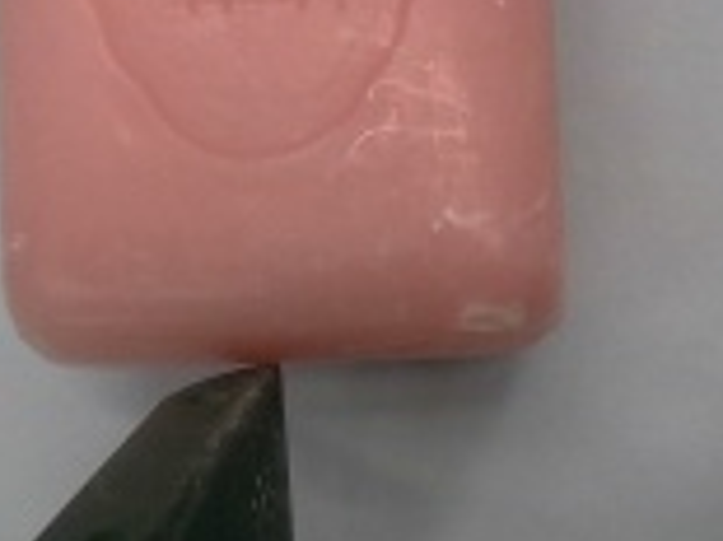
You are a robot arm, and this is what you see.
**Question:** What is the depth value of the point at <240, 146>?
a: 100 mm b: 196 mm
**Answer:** a

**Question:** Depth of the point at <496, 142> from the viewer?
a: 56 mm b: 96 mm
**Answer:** b

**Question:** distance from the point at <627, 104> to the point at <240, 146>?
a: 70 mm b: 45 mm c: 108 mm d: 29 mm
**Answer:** b

